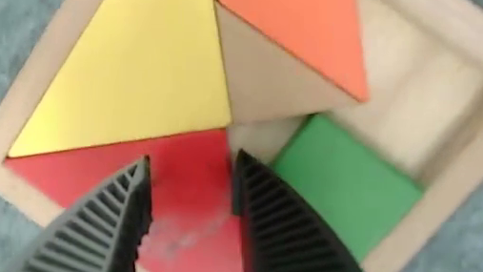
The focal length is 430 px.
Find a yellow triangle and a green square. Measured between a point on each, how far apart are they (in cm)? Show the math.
Yellow triangle: pixel (139, 57), depth ≈ 11.2 cm
Green square: pixel (340, 182), depth ≈ 11.4 cm
Difference in the image plane ≈ 6.2 cm
Depth difference = 11.4 − 11.2 = 0.2 cm
Distance = √(difference in the image plane² + depth difference²) = √(6.2² + 0.2²) = 6.2 cm
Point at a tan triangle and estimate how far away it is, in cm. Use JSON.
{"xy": [264, 76], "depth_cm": 11.0}
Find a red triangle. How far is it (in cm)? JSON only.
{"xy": [187, 240], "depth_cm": 12.2}
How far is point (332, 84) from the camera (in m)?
0.110
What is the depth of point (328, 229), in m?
0.092
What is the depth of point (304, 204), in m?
0.099
